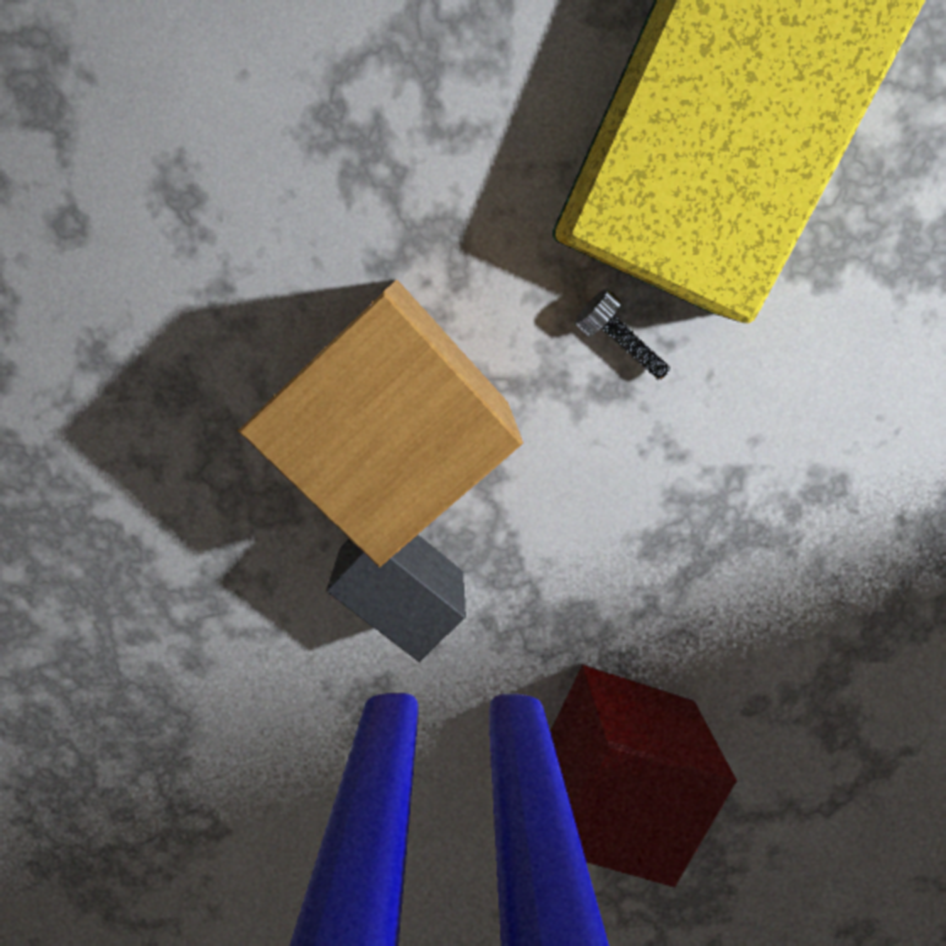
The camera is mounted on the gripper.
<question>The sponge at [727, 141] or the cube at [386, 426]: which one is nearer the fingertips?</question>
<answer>the cube</answer>
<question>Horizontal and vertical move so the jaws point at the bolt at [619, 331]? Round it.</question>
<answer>right: 5 centimetres, up: 3 centimetres</answer>
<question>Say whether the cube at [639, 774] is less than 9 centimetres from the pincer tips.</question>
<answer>no</answer>
